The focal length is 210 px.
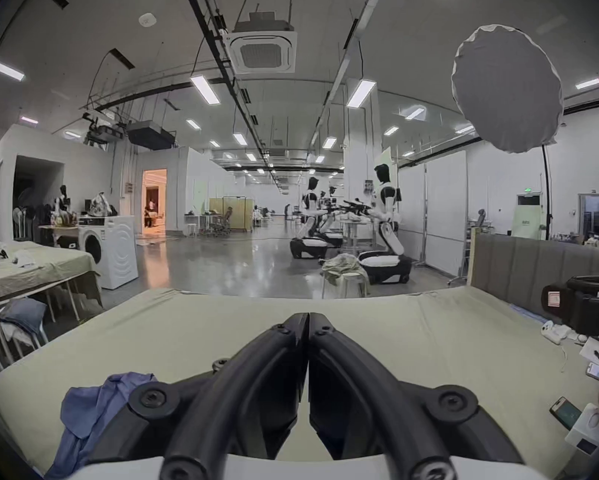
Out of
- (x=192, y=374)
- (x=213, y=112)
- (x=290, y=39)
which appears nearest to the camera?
(x=192, y=374)

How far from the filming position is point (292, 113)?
7.519m

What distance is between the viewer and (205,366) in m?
0.508

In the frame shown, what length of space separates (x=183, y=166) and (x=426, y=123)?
31.188 ft

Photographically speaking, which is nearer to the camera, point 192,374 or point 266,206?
point 192,374

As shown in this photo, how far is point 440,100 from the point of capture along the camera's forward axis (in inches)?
212.87

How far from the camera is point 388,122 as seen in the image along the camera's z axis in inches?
280.70

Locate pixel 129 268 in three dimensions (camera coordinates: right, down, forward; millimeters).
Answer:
(-2163, 408, 2126)

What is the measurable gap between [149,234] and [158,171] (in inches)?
89.67

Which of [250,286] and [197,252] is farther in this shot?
[197,252]

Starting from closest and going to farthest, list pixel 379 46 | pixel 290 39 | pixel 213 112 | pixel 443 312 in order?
pixel 443 312, pixel 290 39, pixel 379 46, pixel 213 112

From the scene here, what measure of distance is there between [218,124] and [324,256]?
24.379 feet

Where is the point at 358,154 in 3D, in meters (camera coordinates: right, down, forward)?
(1.791, -2.579, 5.890)

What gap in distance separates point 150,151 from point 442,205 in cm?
867.7

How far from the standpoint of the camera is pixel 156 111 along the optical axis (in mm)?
5546

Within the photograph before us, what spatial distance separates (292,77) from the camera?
5333 millimetres

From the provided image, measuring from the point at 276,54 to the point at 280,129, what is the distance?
6475mm

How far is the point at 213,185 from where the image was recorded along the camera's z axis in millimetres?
7742

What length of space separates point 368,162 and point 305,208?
3.244 metres

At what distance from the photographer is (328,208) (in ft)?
12.803

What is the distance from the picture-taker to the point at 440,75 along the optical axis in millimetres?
3981

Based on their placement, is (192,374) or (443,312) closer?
(192,374)

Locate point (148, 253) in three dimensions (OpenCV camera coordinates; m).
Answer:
(-3.332, 0.365, 3.919)
